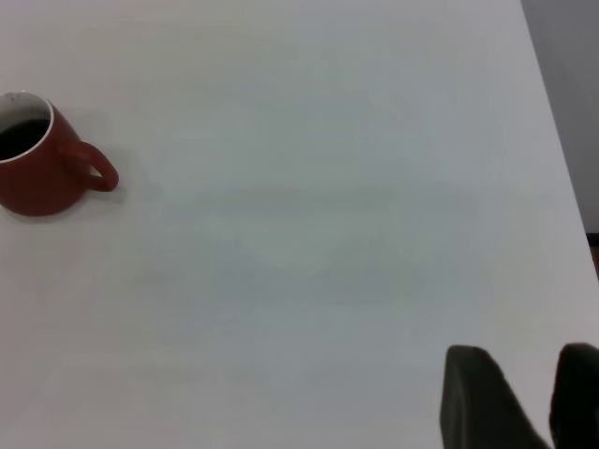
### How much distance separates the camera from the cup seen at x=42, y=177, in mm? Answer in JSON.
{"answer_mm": 489}

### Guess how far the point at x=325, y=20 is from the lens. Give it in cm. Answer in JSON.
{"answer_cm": 66.0}

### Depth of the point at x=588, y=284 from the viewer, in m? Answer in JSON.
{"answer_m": 0.507}

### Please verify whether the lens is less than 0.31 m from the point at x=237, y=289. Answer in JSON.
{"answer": false}

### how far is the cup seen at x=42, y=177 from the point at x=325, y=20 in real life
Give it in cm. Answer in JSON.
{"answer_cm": 36.2}

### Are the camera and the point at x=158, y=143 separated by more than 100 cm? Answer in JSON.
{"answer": false}

